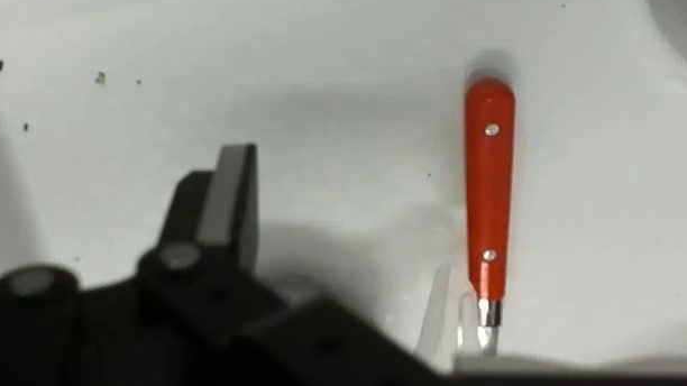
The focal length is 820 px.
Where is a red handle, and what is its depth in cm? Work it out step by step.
Position in the image: (489, 93)
Endpoints: (489, 77), (489, 300)
Apparent size = 300 - 77 = 223 px
Actual size ~ 8.6 cm
Distance from the camera = focal length * actual size / apparent size = 820 * 8.6 / 223 = 31.6 cm
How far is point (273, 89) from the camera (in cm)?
30.8
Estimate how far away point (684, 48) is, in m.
0.298
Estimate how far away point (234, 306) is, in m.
0.103
